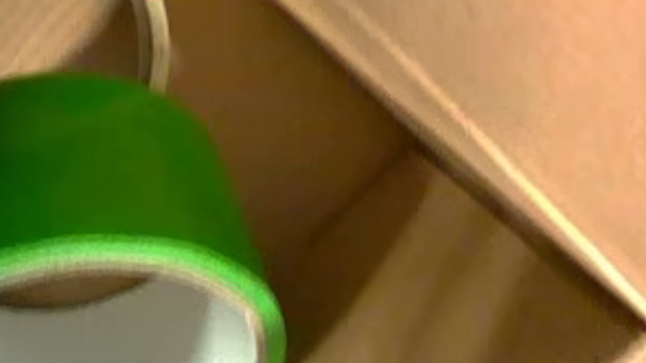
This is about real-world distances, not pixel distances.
[INFO] line length point (248, 88) to point (485, 313): 8 centimeters
[INFO] depth at point (248, 88): 19 centimeters
[INFO] estimated depth of point (471, 228): 16 centimeters
[INFO] more distant: point (539, 197) or point (338, 230): Point (338, 230)
[INFO] farther item, point (333, 337) vs point (485, 313): Point (333, 337)
[INFO] estimated depth of point (454, 112): 10 centimeters
[INFO] point (454, 112) / point (471, 228) distance: 7 centimeters
